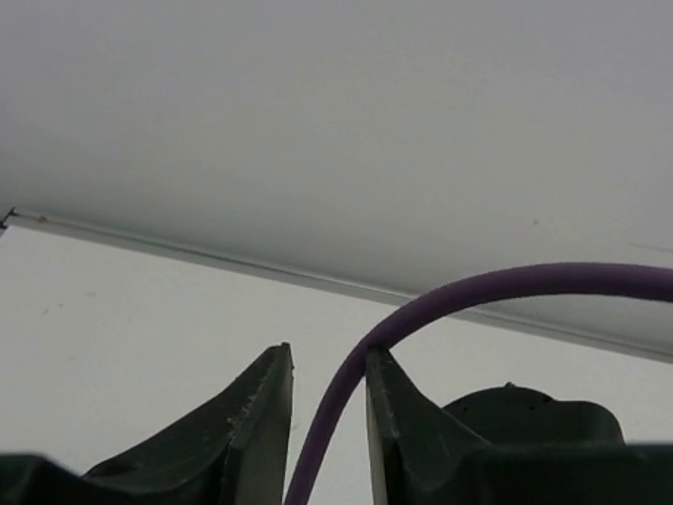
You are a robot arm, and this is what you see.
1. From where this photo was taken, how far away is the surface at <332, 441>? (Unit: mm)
The camera is 568 millimetres from the surface at <332, 441>.
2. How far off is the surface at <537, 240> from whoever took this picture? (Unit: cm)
Approximately 81.1 centimetres.
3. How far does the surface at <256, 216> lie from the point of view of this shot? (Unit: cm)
The camera is 77.6 centimetres from the surface at <256, 216>.
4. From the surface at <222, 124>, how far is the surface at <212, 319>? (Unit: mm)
~234 millimetres
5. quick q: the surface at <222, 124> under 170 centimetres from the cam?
Yes
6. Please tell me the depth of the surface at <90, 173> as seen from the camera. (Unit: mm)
It's 735 millimetres away.
